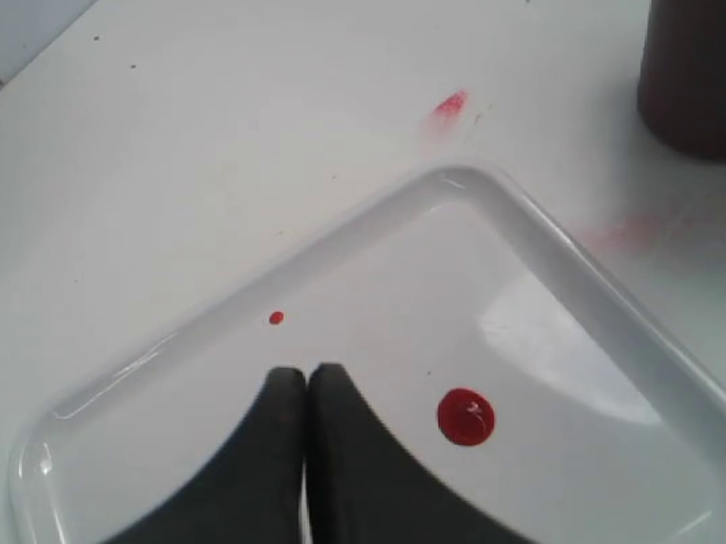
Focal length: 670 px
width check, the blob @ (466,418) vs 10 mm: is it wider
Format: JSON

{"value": true}

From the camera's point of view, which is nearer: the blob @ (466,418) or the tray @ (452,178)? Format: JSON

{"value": "blob"}

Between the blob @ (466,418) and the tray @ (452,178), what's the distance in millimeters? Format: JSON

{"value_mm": 115}

